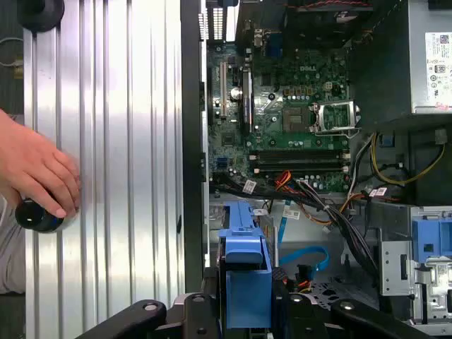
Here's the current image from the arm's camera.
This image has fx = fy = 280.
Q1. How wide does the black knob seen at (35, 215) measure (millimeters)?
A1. 34 millimeters

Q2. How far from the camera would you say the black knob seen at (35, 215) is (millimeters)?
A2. 408 millimeters

